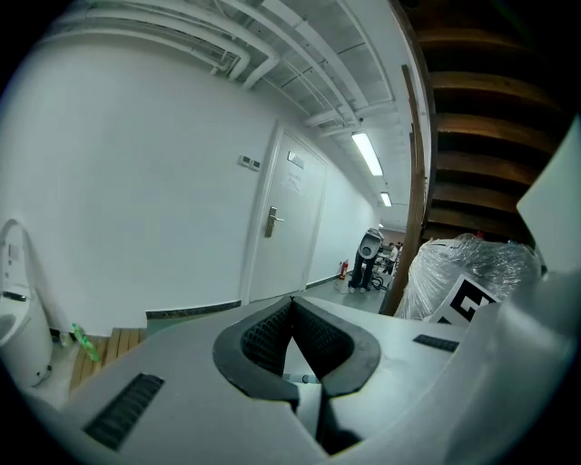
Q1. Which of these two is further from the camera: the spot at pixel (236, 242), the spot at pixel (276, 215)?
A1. The spot at pixel (276, 215) is the more distant one.

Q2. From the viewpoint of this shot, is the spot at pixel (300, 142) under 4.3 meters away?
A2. Yes

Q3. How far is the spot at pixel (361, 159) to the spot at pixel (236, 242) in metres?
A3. roughly 3.20 meters

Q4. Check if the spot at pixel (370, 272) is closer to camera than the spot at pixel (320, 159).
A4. No

